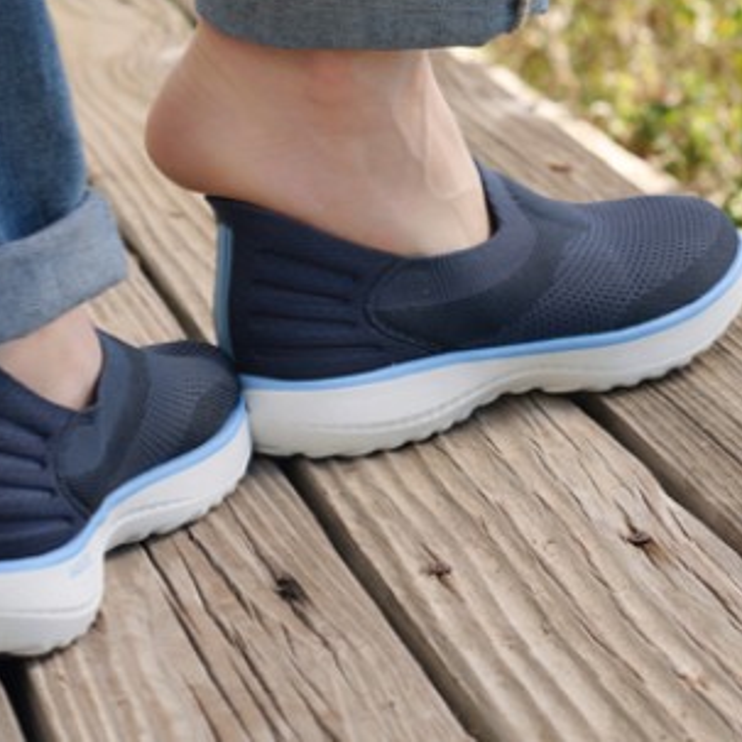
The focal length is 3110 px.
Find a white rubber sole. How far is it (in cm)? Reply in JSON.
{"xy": [478, 380], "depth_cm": 147.6}
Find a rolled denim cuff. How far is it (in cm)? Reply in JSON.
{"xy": [371, 6], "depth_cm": 138.1}
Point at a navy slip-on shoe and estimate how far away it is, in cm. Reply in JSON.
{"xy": [466, 312], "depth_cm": 146.3}
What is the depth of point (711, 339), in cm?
153.5
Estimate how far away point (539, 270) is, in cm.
149.0
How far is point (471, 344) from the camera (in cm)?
147.2
